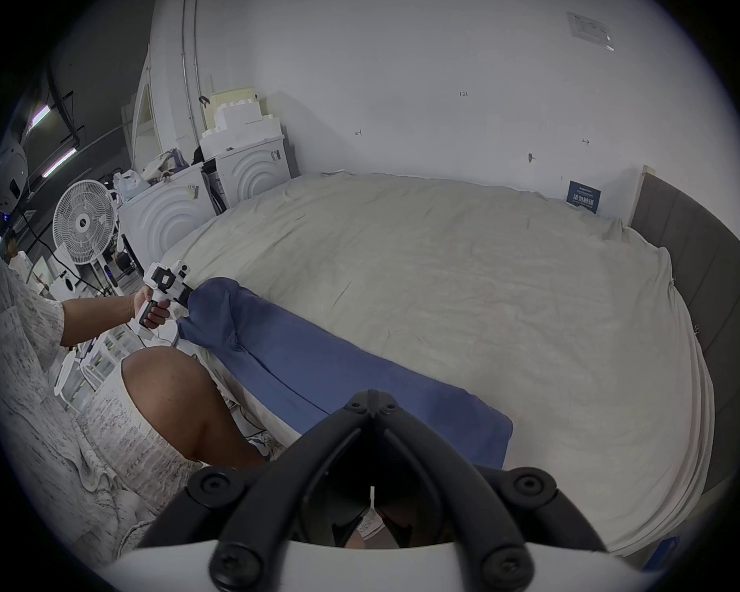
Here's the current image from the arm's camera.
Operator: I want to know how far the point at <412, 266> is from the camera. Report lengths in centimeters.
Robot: ~46.7 centimeters.
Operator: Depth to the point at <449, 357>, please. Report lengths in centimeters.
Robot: ~30.5 centimeters.
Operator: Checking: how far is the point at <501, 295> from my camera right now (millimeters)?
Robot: ~374 millimeters.
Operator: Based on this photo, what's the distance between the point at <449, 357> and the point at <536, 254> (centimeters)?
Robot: ~37.6 centimeters.
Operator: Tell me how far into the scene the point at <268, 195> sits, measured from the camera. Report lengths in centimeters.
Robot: ~110.1 centimeters.
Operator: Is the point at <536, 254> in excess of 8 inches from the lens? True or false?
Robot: True.
